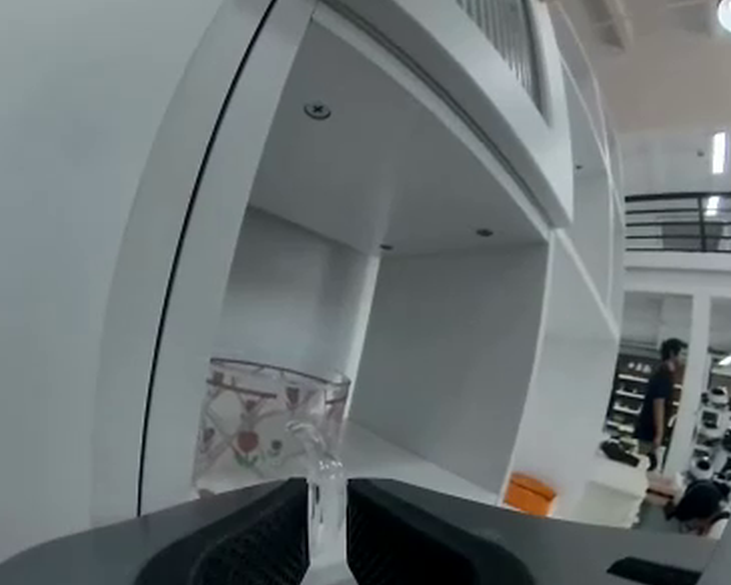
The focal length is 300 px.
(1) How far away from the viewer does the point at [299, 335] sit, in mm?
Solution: 373 millimeters
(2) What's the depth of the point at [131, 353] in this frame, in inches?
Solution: 2.7 inches
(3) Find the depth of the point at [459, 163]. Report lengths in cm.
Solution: 19.2 centimeters
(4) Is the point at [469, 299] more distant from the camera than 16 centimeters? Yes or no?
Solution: yes
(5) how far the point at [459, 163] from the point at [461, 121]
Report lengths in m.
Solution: 0.029 meters
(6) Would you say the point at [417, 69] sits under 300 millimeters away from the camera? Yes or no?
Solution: yes
